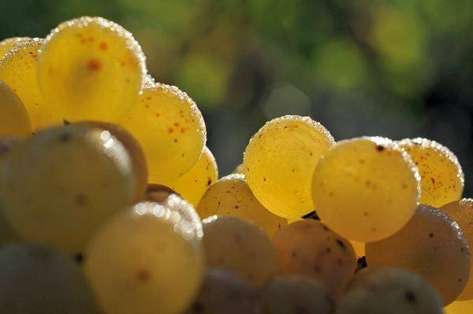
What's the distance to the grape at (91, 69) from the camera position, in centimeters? Approx. 14.5cm.
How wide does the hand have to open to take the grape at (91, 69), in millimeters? Approx. 15mm.
